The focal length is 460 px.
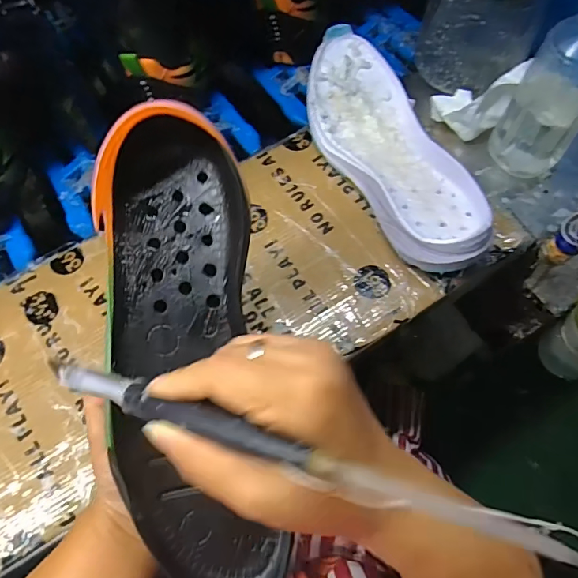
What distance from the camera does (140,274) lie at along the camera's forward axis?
283 millimetres

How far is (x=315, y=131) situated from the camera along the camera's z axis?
473 mm

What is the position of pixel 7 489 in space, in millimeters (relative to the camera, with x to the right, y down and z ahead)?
(-224, 159, 369)

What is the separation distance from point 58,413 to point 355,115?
15.62 inches

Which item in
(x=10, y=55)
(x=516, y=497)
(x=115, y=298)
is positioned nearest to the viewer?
(x=115, y=298)

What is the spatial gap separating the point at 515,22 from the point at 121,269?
1.424 feet

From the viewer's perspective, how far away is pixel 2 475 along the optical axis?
37.3 centimetres

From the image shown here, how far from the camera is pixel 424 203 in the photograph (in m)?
0.433

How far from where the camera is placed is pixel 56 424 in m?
0.388

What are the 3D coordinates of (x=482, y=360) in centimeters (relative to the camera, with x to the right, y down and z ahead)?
(44.7, 16.5, 106.9)

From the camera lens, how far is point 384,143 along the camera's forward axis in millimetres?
466

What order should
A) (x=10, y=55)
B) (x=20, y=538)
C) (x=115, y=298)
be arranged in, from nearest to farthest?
(x=115, y=298) → (x=20, y=538) → (x=10, y=55)

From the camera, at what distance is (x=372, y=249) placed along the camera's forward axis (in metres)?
0.440

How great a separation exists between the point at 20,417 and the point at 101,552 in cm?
16.2

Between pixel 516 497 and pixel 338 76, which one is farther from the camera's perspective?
pixel 516 497

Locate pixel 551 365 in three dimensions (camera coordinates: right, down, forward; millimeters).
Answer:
(315, 92, 557)

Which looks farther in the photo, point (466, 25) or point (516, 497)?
point (516, 497)

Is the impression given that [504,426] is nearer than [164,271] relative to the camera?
No

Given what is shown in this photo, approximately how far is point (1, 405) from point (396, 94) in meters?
0.476

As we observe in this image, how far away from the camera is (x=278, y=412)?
171 mm

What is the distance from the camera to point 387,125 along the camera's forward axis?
472mm

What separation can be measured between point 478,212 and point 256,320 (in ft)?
0.723

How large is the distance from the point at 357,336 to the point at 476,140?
0.255 m
